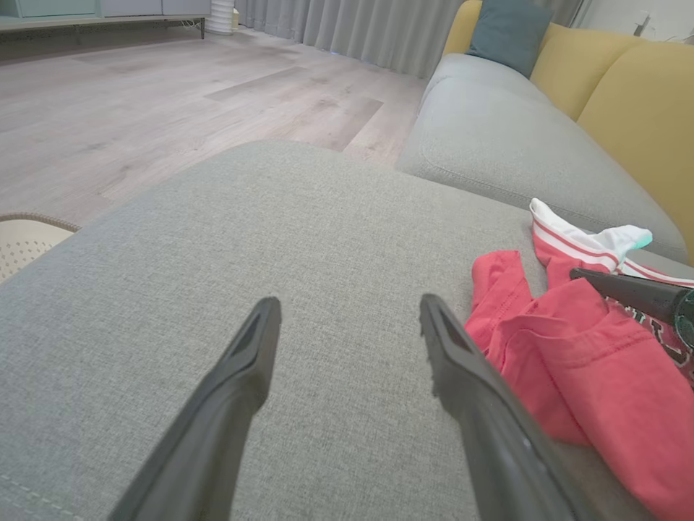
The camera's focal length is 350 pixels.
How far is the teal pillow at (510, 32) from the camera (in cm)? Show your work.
True size ≈ 43.2 cm
Edges: (478, 20), (540, 43)
Apparent size = √((540 - 478)² + (43 - 20)²) = 66 px
Depth = focal length · true size / apparent size = 350 · 43.2 / 66 = 229.1 cm
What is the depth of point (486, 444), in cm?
6.3
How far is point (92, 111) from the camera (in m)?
1.259
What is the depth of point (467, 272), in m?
0.307
